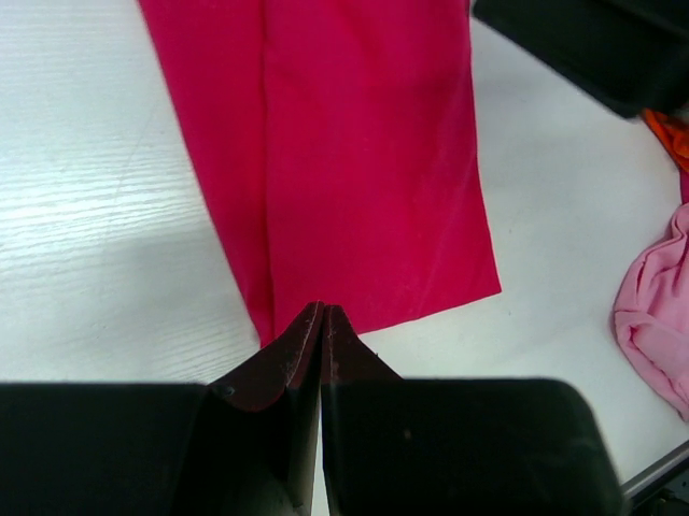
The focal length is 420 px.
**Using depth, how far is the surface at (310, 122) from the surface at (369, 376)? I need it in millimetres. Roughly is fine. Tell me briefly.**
They're about 210 mm apart.

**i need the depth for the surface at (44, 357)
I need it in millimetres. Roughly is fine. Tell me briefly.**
About 215 mm.

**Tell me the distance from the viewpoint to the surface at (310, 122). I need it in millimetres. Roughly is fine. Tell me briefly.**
The camera is 261 mm from the surface at (310, 122).

